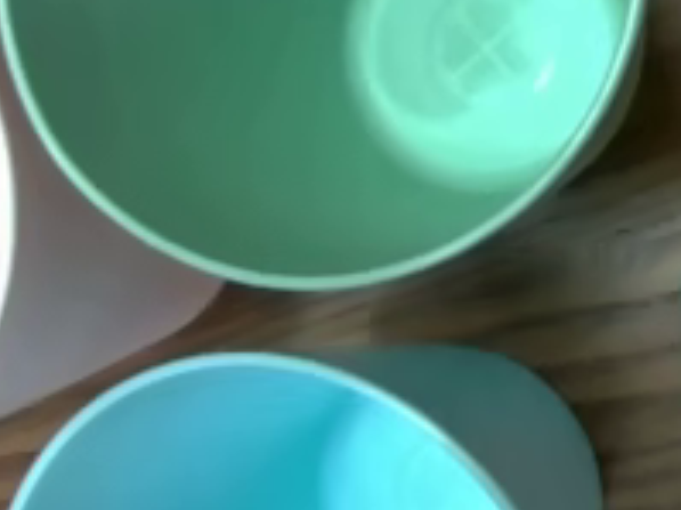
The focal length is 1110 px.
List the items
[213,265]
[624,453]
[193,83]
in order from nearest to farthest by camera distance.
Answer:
[213,265] < [193,83] < [624,453]

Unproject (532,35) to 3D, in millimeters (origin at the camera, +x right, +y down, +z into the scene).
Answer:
(36, -40, 203)

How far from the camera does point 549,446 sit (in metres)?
0.166

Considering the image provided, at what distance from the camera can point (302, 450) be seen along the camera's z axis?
0.206m

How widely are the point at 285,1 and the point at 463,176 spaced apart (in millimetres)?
45

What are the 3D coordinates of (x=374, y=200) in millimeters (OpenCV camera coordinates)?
(6, -9, 186)

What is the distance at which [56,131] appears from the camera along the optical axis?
0.143 metres

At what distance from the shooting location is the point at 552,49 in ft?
0.663

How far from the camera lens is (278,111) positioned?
188mm

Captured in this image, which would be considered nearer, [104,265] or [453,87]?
[104,265]

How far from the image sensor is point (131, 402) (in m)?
0.145

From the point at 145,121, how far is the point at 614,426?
102mm

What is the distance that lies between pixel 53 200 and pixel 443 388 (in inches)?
2.19

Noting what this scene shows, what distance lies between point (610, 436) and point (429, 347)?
0.039 m

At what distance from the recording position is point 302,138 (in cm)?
19.0

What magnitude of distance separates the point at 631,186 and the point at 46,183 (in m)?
0.101

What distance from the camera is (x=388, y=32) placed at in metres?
0.214

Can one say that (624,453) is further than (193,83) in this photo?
Yes

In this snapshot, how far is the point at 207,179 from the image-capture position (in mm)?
158

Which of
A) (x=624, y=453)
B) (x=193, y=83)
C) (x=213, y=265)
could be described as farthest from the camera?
(x=624, y=453)

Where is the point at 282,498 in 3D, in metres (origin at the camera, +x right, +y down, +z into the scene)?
(-0.009, 0.043, 0.202)
